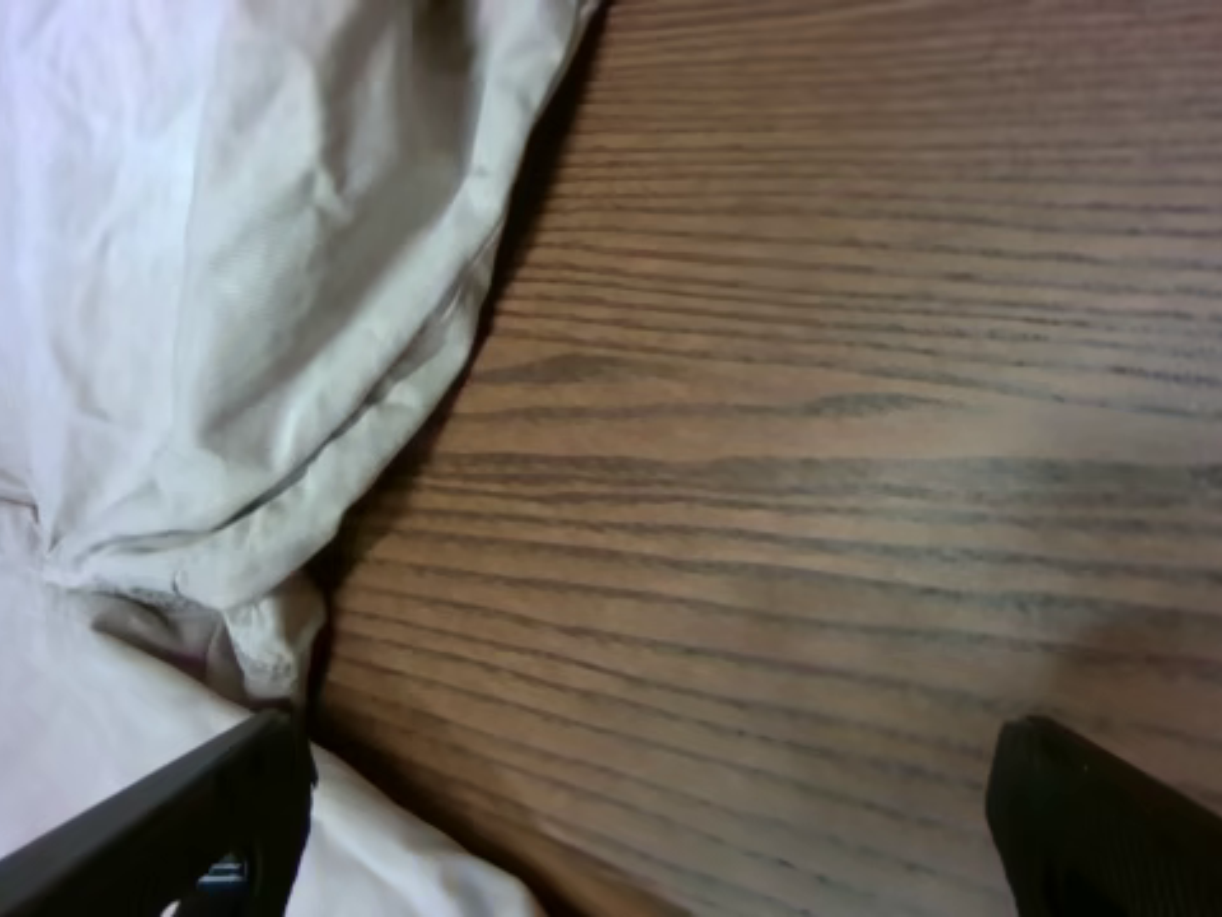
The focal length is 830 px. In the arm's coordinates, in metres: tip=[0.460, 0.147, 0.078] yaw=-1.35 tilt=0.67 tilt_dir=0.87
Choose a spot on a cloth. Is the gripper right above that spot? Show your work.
Cloth: at (82, 365)
Going straight down, the gripper lands at: (831, 655)
Offset right in the image ≈ -0.247 m
Offset up in the image ≈ 0.080 m
Image right, in the arm's axes = (cos(yaw), sin(yaw)) = (cos(-1.35), sin(-1.35)) = (0.219, -0.976)
Image up, in the arm's axes = (-sin(yaw), cos(yaw)) = (0.976, 0.219)
Move = offset right × image right + offset up × image up = -0.247 × (0.219, -0.976) + 0.080 × (0.976, 0.219) = (0.024, 0.259) m
Target = tip + move = (0.460, 0.147) + (0.024, 0.259) = (0.484, 0.406) m
Length of the move = √(0.024² + 0.259²) = 0.260 m
Lined up (within 0.02 m)? 0.260 ≥ 0.02, so no
